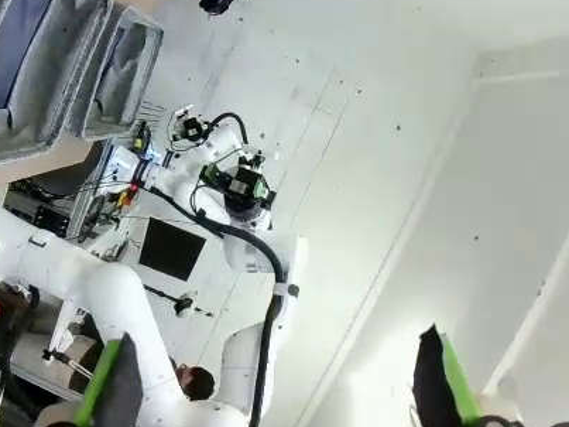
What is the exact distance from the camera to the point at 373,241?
3.993 m

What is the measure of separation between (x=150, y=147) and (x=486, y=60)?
289.9 centimetres

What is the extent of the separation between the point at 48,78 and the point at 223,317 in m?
3.300

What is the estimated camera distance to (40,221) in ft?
6.410

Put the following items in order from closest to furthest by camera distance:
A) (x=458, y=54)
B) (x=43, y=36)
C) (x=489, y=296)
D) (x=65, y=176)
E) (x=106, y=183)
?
(x=43, y=36) < (x=65, y=176) < (x=106, y=183) < (x=489, y=296) < (x=458, y=54)

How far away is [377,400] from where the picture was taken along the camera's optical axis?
3216 millimetres

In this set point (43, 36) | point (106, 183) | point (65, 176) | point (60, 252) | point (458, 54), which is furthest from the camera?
point (458, 54)

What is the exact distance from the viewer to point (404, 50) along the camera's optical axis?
12.469 ft

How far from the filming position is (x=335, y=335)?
13.289 ft

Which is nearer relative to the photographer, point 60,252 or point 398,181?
point 60,252

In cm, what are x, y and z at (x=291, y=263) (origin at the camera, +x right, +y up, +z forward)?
(1.6, -10.5, 107.0)

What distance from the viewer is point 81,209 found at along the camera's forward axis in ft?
6.468

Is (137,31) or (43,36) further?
(137,31)

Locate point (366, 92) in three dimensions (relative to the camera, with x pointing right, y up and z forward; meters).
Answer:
(0.636, 0.923, 3.834)

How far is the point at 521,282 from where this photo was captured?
2.383m

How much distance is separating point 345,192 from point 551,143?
5.599ft

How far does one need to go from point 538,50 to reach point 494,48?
579 mm

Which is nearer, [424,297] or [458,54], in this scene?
[424,297]

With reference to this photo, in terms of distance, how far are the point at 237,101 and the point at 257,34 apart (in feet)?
1.747

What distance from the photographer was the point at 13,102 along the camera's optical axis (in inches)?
23.01

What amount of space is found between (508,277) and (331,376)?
79.23 inches

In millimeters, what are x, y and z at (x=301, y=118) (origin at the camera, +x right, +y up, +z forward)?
(133, 719, 3830)

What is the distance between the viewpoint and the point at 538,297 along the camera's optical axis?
2.201 m
